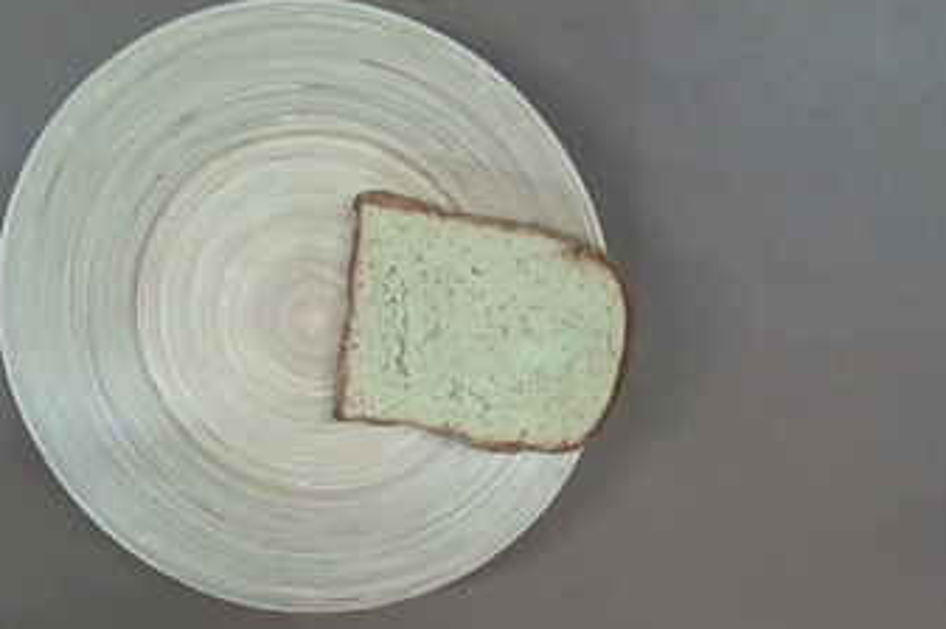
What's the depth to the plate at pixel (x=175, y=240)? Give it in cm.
54.7 cm
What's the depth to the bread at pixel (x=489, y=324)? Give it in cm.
53.0 cm
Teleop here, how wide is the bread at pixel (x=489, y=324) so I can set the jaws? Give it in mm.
141 mm
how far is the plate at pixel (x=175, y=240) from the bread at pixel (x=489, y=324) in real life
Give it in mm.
166 mm
